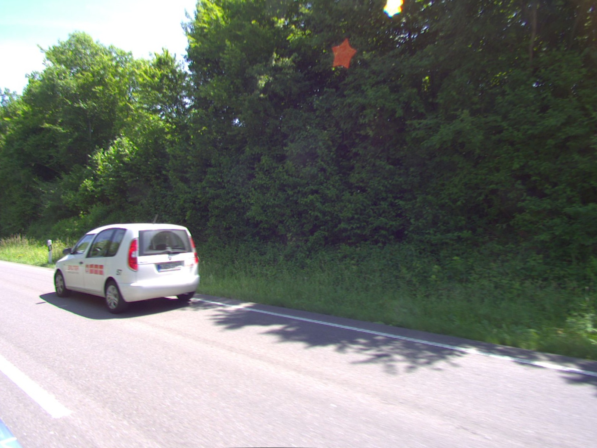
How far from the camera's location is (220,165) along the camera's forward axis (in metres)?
15.2

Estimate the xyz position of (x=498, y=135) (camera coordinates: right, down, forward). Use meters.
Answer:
(4.54, -1.96, 8.81)

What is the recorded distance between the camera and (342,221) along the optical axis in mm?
11761

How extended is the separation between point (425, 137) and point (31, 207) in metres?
35.0

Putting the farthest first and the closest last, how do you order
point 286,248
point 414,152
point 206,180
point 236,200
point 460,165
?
point 206,180, point 236,200, point 286,248, point 414,152, point 460,165

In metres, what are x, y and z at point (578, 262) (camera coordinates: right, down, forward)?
(5.80, 0.77, 8.17)

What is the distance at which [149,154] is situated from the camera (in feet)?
63.6

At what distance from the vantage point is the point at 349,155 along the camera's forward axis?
12.6 m

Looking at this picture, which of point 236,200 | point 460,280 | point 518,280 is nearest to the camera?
point 518,280

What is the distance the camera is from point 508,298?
7059 millimetres

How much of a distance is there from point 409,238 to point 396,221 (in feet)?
2.13

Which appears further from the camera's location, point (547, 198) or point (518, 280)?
point (547, 198)

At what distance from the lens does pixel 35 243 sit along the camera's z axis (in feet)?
82.7

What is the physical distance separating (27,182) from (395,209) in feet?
115

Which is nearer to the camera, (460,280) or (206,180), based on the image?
(460,280)

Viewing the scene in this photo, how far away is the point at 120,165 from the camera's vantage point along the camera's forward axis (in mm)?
22951

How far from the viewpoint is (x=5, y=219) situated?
32.0m

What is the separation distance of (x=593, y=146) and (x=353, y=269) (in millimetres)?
5817

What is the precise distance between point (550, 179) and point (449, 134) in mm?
3034

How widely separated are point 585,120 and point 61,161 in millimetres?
39653

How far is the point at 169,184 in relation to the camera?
16878 millimetres

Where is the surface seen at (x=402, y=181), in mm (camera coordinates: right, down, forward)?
(2840, -1143, 10418)

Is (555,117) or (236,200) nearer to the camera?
(555,117)
